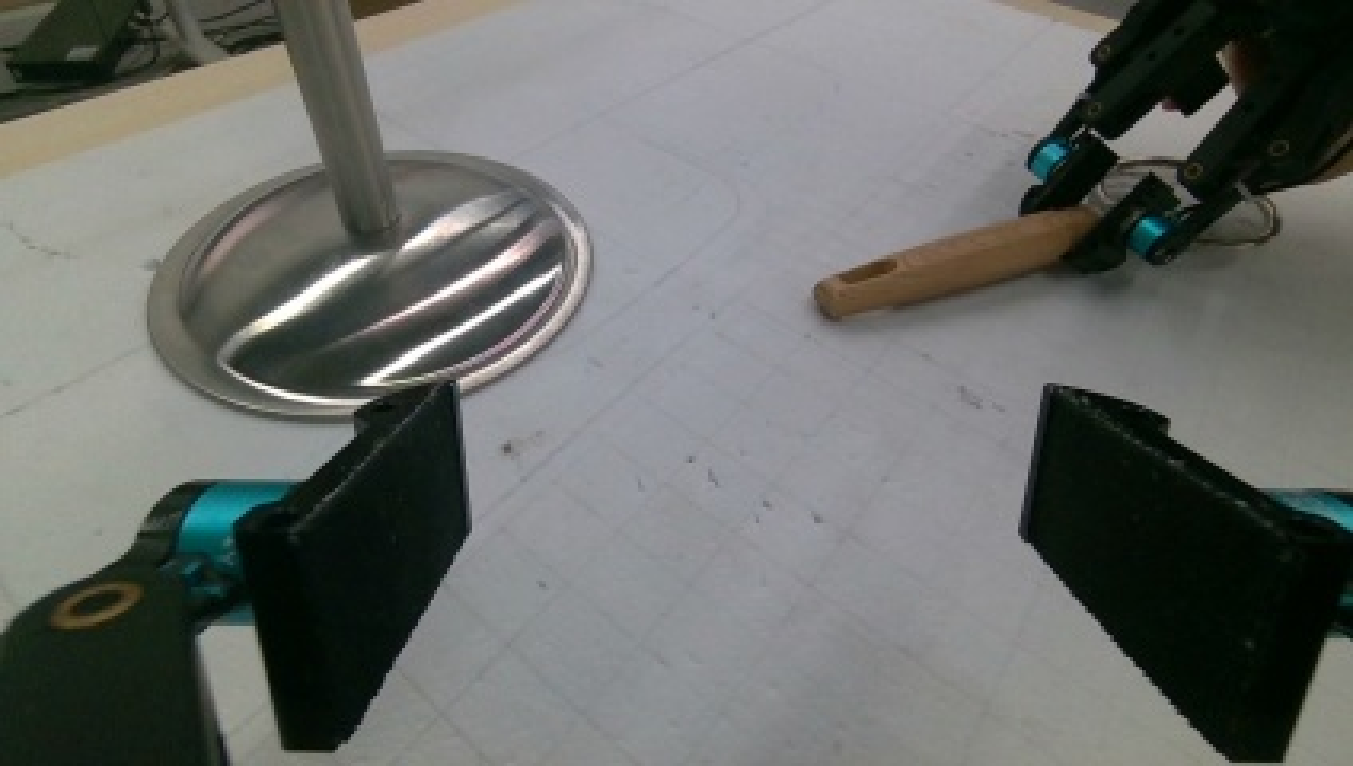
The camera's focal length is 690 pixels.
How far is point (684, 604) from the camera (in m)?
0.169
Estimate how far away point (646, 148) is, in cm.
31.9
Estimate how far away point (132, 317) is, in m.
0.225
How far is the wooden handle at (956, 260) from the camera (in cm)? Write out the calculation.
Real span ~ 2.0 cm
Edge pixels: (950, 237), (965, 289)
Span in pixels = sqrt((965 - 950)**2 + (289 - 237)**2) = 54 px
Depth = focal length * real span / span in pixels = 690 * 2.0 / 54 = 25.6 cm
